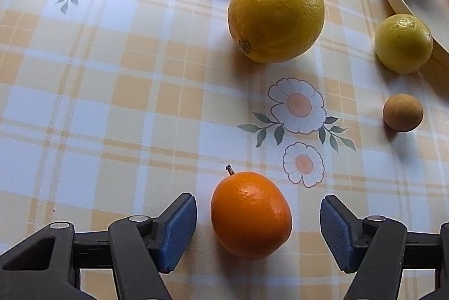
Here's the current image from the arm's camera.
In a mirror-image copy of this picture, where would the yellow lemon be relative to the yellow-green citrus: right or left?
Right
Imagine a barrier running down the right edge of the frame. Which would be nearer to it sideways, the yellow-green citrus or the orange mandarin near (250, 214)?
The yellow-green citrus
If the orange mandarin near (250, 214) and the yellow-green citrus swapped places, would the orange mandarin near (250, 214) end up farther from the camera than it is now?
Yes
